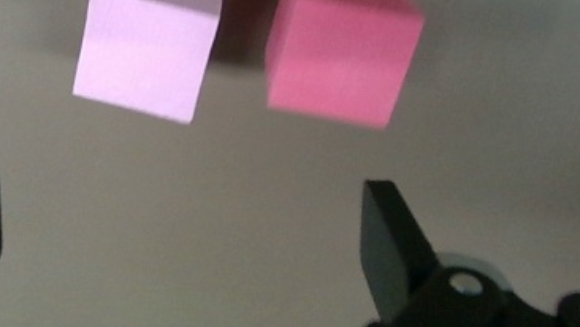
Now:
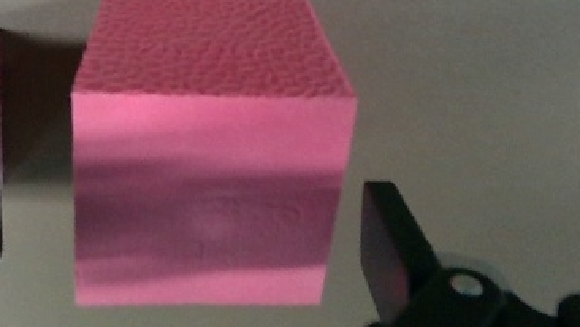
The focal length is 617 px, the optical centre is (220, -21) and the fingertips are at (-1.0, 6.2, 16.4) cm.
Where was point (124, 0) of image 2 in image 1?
out of view
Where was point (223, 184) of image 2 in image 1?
[352, 52]
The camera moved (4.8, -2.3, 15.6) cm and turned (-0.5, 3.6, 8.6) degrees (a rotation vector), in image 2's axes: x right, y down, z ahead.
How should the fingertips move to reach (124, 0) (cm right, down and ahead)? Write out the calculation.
Match in image 1: out of view, so can't triangulate
Depth ≈ 17.1 cm
Right of the camera = (x − centre x) × depth / focal length = (124 − 220) × 17.1 / 617 = -2.7 cm
Down from the camera = (y − centre y) × depth / focal length = (0 − (-21)) × 17.1 / 617 = 0.6 cm
Offset = (right, down, depth) − fingertips = (-2.7, 0.6, 17.1) − (-1.0, 6.2, 16.4) = (-1.7, -5.6, 0.7) cm
Would the fingertips close on that exact spot? no
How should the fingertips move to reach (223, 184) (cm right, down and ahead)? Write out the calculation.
Match in image 1: (352, 52)
Lens distortion: small
Corrected for the turn = (352, 52) rotated by (0.5, -3.6, -8.6) degrees = (321, 28)
Disparity in y = 28 − 184 = -156 px
Pixels from centre = 28 − (-21) = 49 px
Depth = (focal length × move down − pixels from centre × move ahead) / disparity = (617 × (-2.3) − 49 × 15.6) / (-156) = (-1419.1 − 764.4) / (-156) = -2183.5 / (-156) = 14.0 cm
Right of the camera = (x − centre x) × depth / focal length = (223 − 220) × 14.0 / 617 = 0.1 cm
Down from the camera = (y − centre y) × depth / focal length = (184 − (-21)) × 14.0 / 617 = 4.7 cm
Offset = (right, down, depth) − fingertips = (0.1, 4.7, 14.0) − (-1.0, 6.2, 16.4) = (1.1, -1.5, -2.4) cm
Would the fingertips close on that exact spot? maybe
